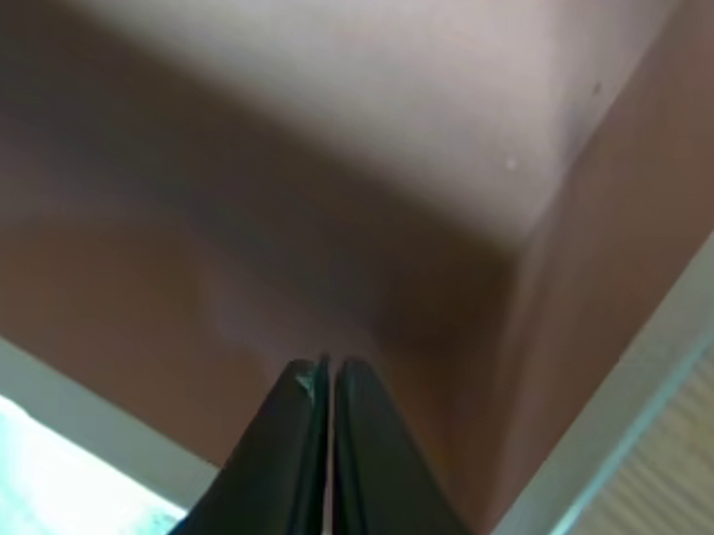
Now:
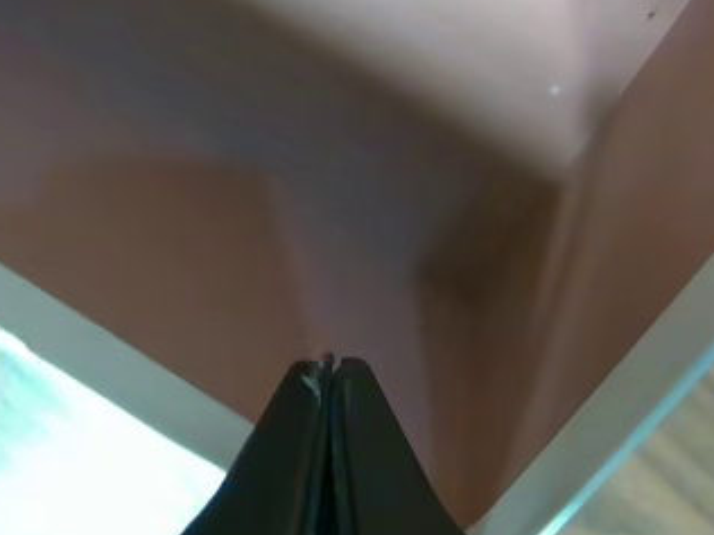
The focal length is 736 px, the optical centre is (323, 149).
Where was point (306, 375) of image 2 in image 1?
on the gripper
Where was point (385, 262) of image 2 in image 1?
hidden
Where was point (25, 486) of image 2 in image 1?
out of view
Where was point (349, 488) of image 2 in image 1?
on the gripper
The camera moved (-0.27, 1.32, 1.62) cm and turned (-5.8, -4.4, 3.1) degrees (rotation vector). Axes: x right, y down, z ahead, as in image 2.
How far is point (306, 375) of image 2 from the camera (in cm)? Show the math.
Same point in image 1: it moves with the camera, so can't triangulate
Depth by eye ~ 8.5 cm
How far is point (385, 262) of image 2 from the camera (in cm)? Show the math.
Same point in image 1: hidden, so can't triangulate
Depth by eye ~ 17.6 cm
